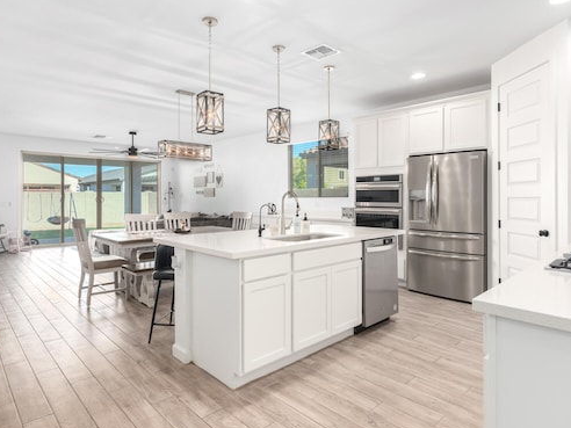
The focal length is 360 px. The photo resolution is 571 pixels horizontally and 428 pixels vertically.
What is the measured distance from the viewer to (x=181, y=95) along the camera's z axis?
4.81 metres

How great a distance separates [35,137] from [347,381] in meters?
8.64

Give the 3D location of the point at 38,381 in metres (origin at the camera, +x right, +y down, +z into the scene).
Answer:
(-1.66, 1.12, 2.32)

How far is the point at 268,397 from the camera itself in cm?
222

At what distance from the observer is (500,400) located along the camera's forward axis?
45.2 inches

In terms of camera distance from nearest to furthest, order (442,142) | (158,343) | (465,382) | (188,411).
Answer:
(188,411) → (465,382) → (158,343) → (442,142)

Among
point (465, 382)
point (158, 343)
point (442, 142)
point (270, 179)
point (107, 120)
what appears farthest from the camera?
point (270, 179)

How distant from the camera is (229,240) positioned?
2.74 meters

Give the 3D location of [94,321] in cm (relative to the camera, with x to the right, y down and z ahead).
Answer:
(-188, 106, 341)

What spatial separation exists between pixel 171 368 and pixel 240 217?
154 inches

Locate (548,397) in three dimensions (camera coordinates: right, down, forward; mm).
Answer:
(741, 518, 1070)

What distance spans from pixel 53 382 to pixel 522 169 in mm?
4238

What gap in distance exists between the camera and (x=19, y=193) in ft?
24.9

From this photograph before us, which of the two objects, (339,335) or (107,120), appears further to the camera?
(107,120)

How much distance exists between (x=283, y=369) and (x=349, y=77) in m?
3.31

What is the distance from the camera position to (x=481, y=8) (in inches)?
110

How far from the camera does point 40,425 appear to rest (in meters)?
1.88

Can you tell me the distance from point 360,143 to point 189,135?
391 cm

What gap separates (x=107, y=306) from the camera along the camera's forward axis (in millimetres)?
3910

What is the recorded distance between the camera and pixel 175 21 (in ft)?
9.22

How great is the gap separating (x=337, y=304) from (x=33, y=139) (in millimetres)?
8196

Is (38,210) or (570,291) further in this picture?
(38,210)

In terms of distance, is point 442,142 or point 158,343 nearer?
point 158,343
